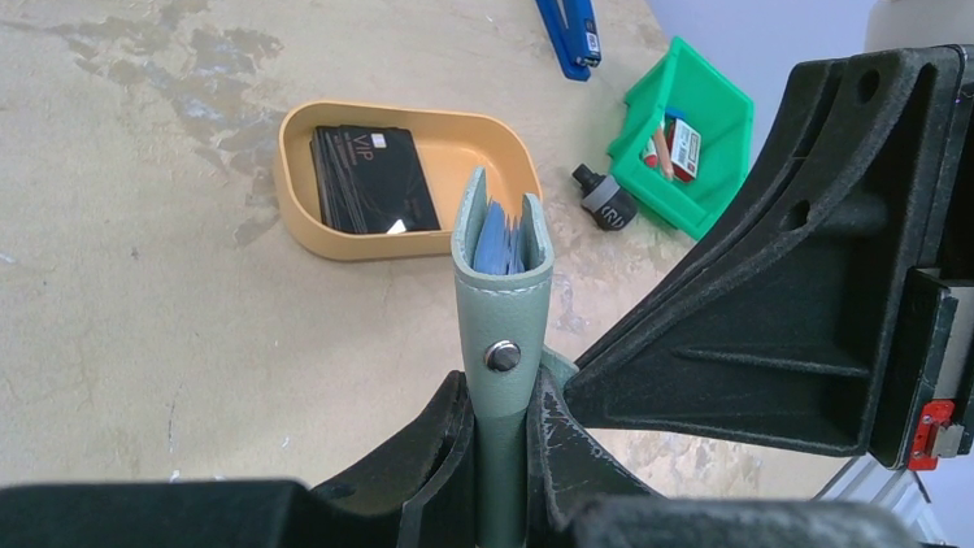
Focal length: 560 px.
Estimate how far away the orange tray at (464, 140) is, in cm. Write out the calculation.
Physical size ≈ 19.5 cm
Opposite edges: (275, 181), (538, 181)
Size in pixels = 538 - 275 = 263 px
Depth = focal length × physical size / size in pixels = 560 × 19.5 / 263 = 41.5 cm
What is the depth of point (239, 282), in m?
0.337
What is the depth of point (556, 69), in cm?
57.9
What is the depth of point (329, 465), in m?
0.327
